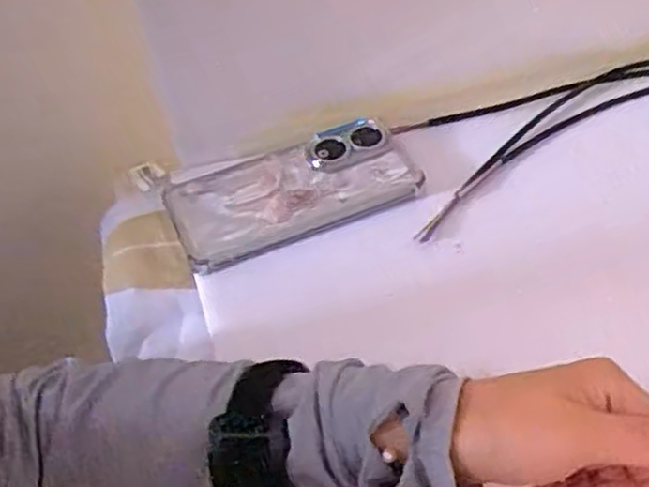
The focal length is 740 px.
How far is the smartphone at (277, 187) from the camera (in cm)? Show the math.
Opposite edges: (177, 234), (406, 151)
Actual size parallel to the image plane ~ 16.2 cm
Size in the image = sqrt((406 - 177)**2 + (234 - 151)**2) = 244 px
Depth = focal length * actual size / size in the image = 740 * 16.2 / 244 = 49.1 cm
